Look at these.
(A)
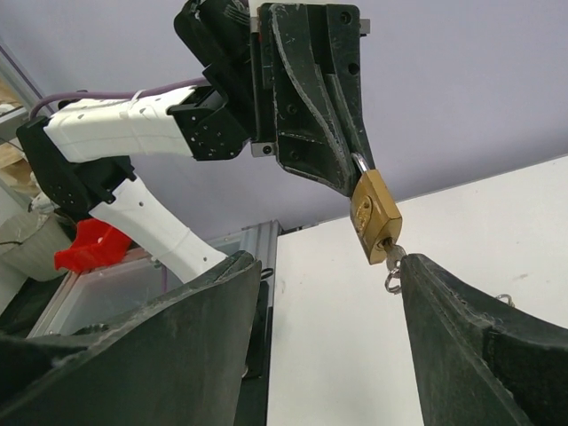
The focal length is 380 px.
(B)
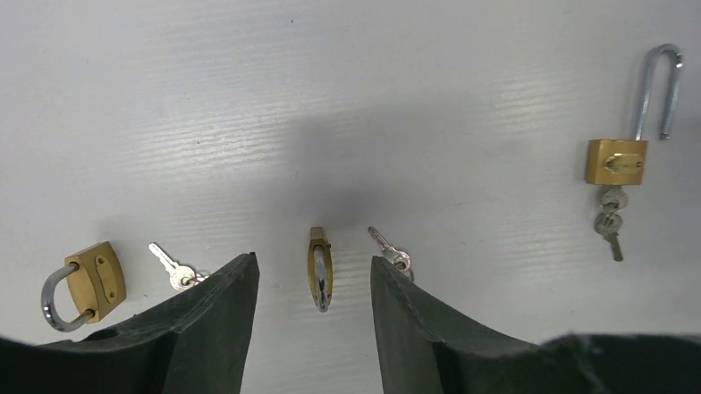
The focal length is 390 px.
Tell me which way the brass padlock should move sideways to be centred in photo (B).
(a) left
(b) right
b
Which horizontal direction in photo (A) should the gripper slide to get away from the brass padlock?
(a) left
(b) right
a
